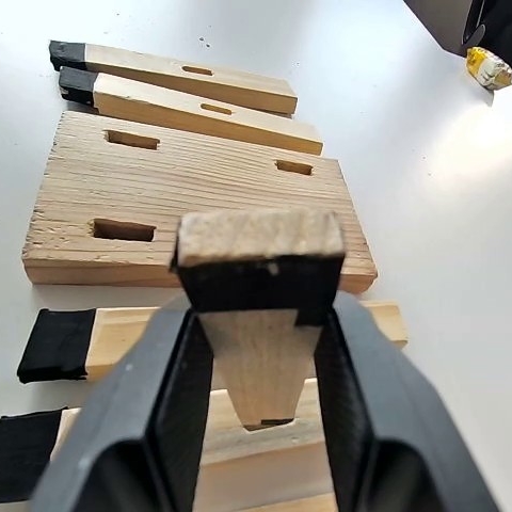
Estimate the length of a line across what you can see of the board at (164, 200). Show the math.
Physical size: about 22.0 cm
Opposite edges: (37, 197), (352, 206)
Apparent size = sqrt((352 - 37)^2 + (206 - 197)^2) = 315 px
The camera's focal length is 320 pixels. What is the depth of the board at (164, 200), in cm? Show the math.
Depth = focal length * physical size / apparent size = 320 * 22.0 / 315 = 22.3 cm
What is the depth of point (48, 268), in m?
0.181
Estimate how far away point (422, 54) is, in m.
0.580
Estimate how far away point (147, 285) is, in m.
0.206
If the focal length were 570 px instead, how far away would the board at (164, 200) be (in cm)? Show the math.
Depth = focal length * physical size / apparent size = 570 * 22.0 / 315 = 39.8 cm
